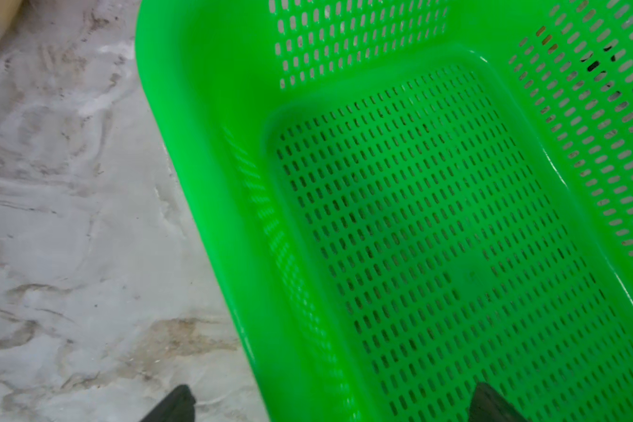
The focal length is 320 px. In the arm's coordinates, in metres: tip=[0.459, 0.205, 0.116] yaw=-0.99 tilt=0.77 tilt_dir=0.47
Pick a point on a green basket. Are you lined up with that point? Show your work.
Green basket: pixel (200, 134)
Going straight down, the gripper lands at: (326, 394)
Offset right in the image ≈ -0.046 m
Offset up in the image ≈ 0.081 m
Image right, in the arm's axes = (cos(yaw), sin(yaw)) = (cos(-0.99), sin(-0.99)) = (0.549, -0.836)
Image up, in the arm's axes = (-sin(yaw), cos(yaw)) = (0.836, 0.549)
Move = offset right * image right + offset up * image up = -0.046 * (0.549, -0.836) + 0.081 * (0.836, 0.549) = (0.042, 0.083) m
New position = tip + move = (0.459, 0.205) + (0.042, 0.083) = (0.501, 0.288) m
Distance to move = sqrt(0.042^2 + 0.083^2) = 0.093 m
Lined up (within 0.02 m)? 0.093 >= 0.02, so no
